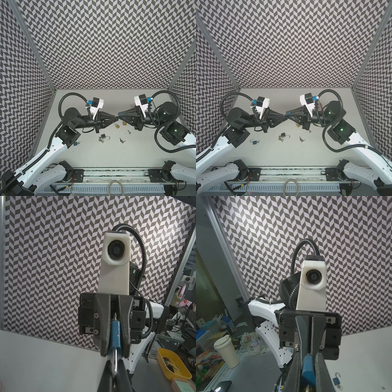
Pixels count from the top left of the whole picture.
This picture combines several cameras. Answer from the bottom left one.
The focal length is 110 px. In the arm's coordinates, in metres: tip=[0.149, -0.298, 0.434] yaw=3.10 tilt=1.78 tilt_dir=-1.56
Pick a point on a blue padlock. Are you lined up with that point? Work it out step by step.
Blue padlock: at (115, 334)
Where the gripper would land if lowered straight down: (111, 367)
Offset right in the image ≈ -0.002 m
Offset up in the image ≈ 0.008 m
Image right, in the arm's axes = (cos(yaw), sin(yaw)) = (cos(3.10), sin(3.10)) = (-0.999, 0.042)
Image up, in the arm's axes = (-sin(yaw), cos(yaw)) = (-0.042, -0.999)
Move = offset right × image right + offset up × image up = -0.002 × (-0.999, 0.042) + 0.008 × (-0.042, -0.999) = (0.002, -0.008) m
New position = tip + move = (0.149, -0.298) + (0.002, -0.008) = (0.151, -0.306) m
Distance to move = √(0.002² + (-0.008)²) = 0.008 m
Lined up (within 0.02 m)? 0.008 < 0.02, so yes
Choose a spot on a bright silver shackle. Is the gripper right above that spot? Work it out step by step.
Bright silver shackle: at (115, 359)
Where the gripper would land if lowered straight down: (111, 367)
Offset right in the image ≈ -0.001 m
Offset up in the image ≈ -0.008 m (as if seen from straight overhead; perspective puts the point's pixel above the landing spot)
Image right, in the arm's axes = (cos(yaw), sin(yaw)) = (cos(3.10), sin(3.10)) = (-0.999, 0.042)
Image up, in the arm's axes = (-sin(yaw), cos(yaw)) = (-0.042, -0.999)
Move = offset right × image right + offset up × image up = -0.001 × (-0.999, 0.042) + (-0.008) × (-0.042, -0.999) = (0.001, 0.008) m
New position = tip + move = (0.149, -0.298) + (0.001, 0.008) = (0.150, -0.290) m
Distance to move = √(0.001² + 0.008²) = 0.008 m
Lined up (within 0.02 m)? 0.008 < 0.02, so yes
